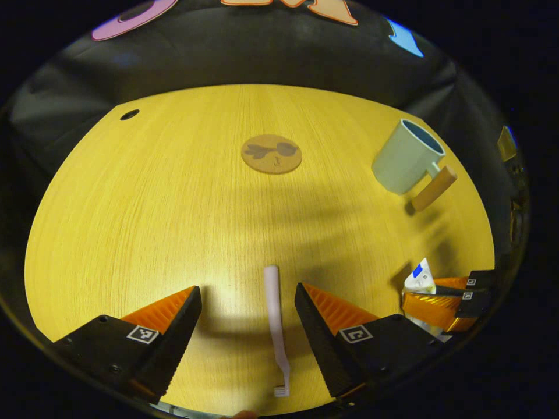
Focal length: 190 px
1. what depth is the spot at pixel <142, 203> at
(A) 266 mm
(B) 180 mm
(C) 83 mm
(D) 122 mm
(B)
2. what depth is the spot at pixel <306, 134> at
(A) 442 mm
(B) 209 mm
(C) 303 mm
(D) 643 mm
(C)
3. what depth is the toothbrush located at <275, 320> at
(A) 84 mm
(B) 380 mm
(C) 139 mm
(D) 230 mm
(C)
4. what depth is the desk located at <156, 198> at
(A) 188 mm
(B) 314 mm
(A)
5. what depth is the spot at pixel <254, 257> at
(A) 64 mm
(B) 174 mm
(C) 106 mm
(B)
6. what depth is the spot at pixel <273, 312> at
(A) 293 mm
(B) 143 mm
(B)
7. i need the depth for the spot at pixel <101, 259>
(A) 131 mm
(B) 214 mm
(A)
